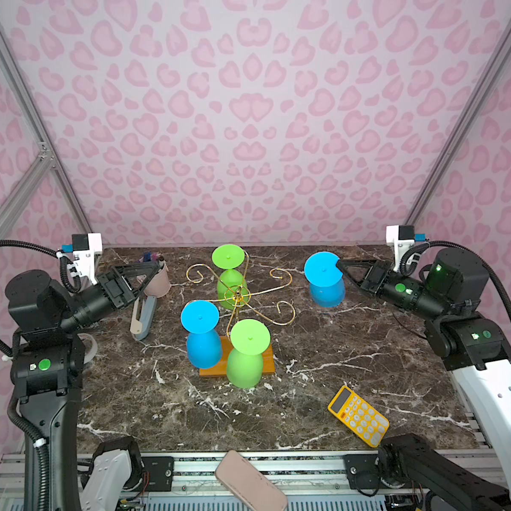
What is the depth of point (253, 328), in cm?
61.5
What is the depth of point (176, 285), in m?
1.108
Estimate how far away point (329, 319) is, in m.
1.022
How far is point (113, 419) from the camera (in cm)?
83.5
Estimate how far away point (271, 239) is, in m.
1.239
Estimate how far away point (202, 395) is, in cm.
87.1
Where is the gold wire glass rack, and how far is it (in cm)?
(240, 295), 68.7 cm
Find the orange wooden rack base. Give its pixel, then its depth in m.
(268, 360), 0.918 m
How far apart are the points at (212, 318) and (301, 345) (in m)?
0.434
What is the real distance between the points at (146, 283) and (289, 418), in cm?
55.5
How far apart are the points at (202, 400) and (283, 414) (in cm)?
21.9
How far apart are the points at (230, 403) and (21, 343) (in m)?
0.562
